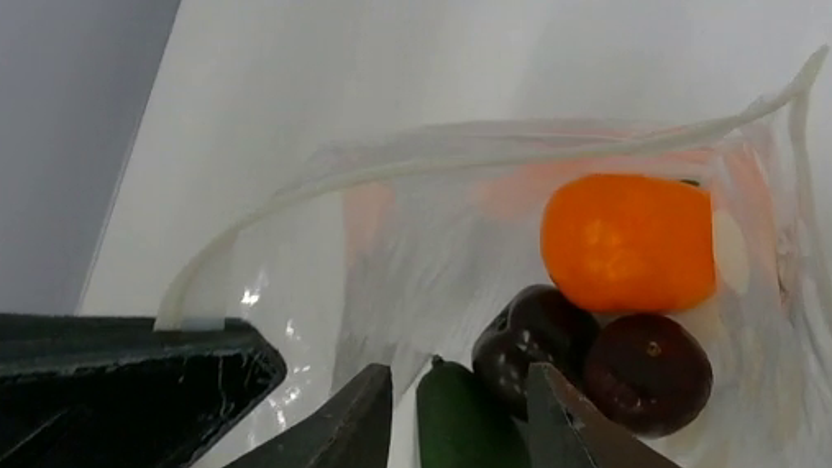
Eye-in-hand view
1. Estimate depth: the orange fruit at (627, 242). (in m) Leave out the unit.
0.27
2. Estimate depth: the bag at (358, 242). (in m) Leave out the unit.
0.41
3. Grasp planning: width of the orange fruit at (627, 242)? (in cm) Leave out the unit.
7
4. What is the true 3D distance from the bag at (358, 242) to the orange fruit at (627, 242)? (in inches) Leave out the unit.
8
